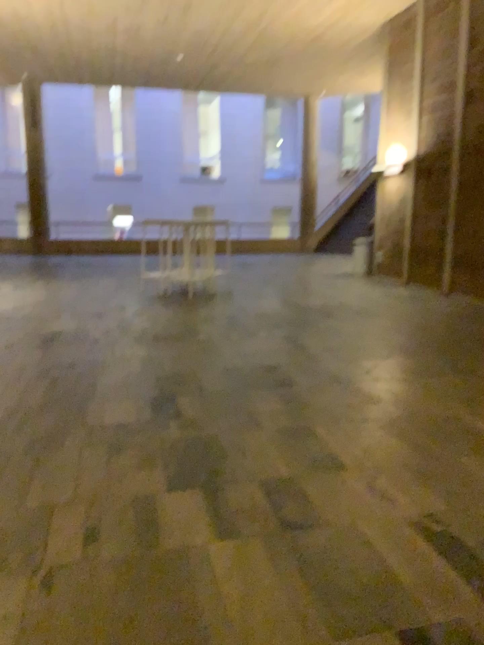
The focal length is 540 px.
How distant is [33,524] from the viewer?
2.40 metres

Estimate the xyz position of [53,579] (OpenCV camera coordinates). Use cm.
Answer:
(-70, 99, 202)

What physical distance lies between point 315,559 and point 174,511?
0.70 m

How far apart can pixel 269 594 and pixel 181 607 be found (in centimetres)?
32

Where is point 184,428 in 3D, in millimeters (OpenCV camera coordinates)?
(-365, 725, 3475)

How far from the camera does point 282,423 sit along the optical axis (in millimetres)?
3566

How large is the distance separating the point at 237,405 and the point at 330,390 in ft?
2.60

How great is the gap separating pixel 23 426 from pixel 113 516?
1.36 meters

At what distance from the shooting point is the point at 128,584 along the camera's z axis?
6.52 ft

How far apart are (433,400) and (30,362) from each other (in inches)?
134

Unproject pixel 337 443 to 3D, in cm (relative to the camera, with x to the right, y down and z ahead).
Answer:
(58, 77, 326)

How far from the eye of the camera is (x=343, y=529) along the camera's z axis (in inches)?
92.6

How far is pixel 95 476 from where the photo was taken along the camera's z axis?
9.28 feet

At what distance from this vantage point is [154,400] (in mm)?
3975

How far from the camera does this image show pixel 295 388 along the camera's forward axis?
4270 millimetres

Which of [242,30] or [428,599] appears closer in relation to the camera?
[428,599]

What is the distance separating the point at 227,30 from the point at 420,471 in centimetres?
335

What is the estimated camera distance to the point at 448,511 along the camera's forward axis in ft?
8.23

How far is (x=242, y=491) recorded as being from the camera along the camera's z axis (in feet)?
8.79
